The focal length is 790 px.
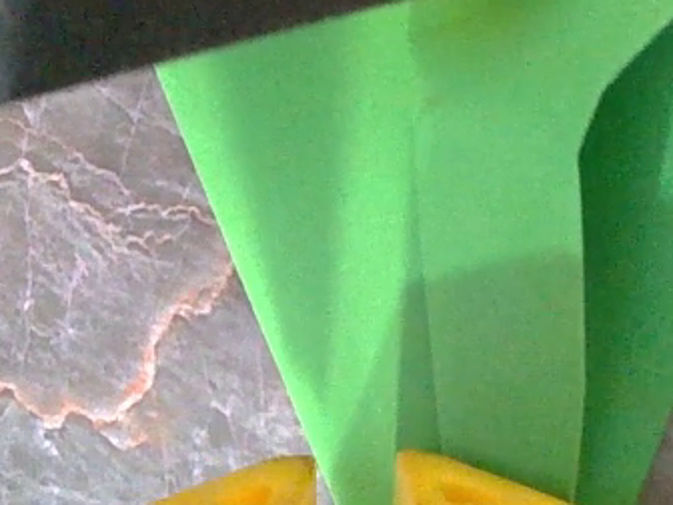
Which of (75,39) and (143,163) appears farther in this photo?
(143,163)

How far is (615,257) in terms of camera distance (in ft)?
0.27

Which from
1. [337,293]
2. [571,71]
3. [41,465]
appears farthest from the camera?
[41,465]

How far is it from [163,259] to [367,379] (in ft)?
0.12

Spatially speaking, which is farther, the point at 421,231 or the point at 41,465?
the point at 41,465

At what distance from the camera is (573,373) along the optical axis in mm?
83

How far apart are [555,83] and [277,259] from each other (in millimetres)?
44

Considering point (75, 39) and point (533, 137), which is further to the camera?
point (533, 137)

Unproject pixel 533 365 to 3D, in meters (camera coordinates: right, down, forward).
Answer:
(0.022, 0.012, 0.086)

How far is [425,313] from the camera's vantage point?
3.73 inches

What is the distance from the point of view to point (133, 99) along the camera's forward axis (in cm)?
12.1

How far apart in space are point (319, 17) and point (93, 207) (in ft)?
0.25

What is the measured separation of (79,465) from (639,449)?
0.277 feet

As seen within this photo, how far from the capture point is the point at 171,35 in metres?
0.06

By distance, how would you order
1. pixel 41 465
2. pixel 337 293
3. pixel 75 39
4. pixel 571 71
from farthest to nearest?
pixel 41 465 → pixel 337 293 → pixel 571 71 → pixel 75 39

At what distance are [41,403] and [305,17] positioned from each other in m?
0.10

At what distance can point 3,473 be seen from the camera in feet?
0.44

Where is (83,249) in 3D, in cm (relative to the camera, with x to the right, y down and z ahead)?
(-4.0, -0.1, 12.6)

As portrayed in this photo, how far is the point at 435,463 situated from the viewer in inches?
3.45

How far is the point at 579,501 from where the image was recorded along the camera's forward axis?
86 mm

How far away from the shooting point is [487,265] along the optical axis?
8.8cm

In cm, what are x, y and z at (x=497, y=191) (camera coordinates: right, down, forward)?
(1.8, -0.7, 8.6)
